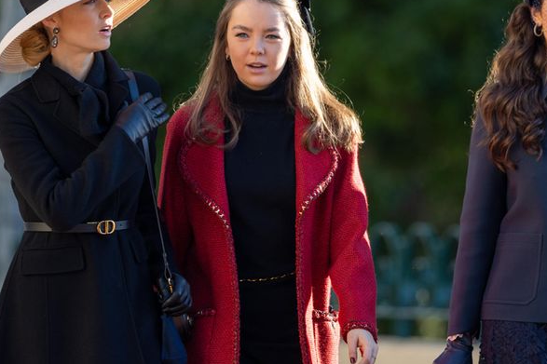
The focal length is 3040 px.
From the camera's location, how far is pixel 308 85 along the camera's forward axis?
8939 mm

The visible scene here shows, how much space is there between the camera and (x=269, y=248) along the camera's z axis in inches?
345

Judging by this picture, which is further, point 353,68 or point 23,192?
point 353,68

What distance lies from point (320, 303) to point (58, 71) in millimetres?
1121

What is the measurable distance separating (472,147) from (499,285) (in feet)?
1.39

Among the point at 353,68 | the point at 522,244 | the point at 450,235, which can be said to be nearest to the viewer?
the point at 522,244

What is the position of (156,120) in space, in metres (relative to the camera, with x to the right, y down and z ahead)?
(-0.33, -0.17, 8.43)

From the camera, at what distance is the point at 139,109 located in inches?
328

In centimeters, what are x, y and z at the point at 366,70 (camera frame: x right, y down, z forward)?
(59, -71, 1921)

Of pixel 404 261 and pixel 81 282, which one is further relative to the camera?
pixel 404 261

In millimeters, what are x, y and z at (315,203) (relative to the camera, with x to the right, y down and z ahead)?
(122, 62, 8827)

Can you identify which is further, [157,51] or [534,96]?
[157,51]

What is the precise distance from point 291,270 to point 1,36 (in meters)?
8.32

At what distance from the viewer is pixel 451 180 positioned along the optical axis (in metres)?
19.7

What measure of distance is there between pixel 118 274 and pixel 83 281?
12 centimetres

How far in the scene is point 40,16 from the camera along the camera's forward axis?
8361mm

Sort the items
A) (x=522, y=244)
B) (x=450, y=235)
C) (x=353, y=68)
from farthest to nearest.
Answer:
(x=353, y=68) → (x=450, y=235) → (x=522, y=244)

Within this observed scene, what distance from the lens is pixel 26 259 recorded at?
826 centimetres

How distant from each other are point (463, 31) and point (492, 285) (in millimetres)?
11088

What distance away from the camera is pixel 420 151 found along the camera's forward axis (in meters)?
19.8

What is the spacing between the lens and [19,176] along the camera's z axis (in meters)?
8.16

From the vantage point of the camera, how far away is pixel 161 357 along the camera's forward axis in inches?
328

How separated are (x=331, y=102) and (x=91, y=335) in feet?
4.21
